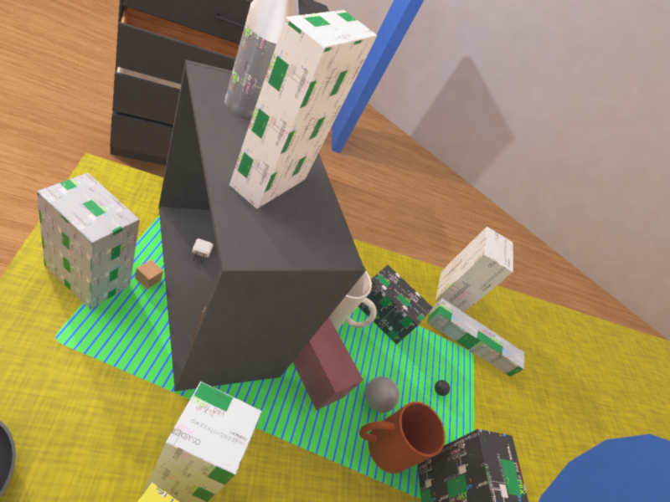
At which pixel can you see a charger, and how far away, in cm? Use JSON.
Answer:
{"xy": [202, 248], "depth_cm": 73.2}

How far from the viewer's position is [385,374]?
2.487ft

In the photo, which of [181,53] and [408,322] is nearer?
[408,322]

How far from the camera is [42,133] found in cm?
183.8

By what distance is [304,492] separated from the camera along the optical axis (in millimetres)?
582

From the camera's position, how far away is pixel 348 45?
1.185 ft

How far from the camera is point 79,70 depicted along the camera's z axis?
2181 millimetres

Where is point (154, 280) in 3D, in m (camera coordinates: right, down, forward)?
(-0.284, 0.047, 0.668)

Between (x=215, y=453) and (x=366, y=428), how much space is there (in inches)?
11.24

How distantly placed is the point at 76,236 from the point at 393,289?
0.510 metres

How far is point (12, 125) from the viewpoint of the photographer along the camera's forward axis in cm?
179.9

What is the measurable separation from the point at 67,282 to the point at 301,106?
459 mm

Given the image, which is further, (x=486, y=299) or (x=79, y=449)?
(x=486, y=299)

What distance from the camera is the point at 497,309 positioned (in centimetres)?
100.6

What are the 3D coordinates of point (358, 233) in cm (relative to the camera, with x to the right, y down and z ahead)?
(13.0, -9.8, 231.0)

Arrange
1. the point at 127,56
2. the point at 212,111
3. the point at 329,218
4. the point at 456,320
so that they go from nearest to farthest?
the point at 329,218, the point at 212,111, the point at 456,320, the point at 127,56

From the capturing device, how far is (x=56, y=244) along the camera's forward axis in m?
0.563

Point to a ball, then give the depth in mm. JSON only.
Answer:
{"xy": [382, 394], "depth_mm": 669}

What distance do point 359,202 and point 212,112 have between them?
1.982 m

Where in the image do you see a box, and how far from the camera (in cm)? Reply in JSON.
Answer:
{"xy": [204, 446], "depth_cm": 38.0}
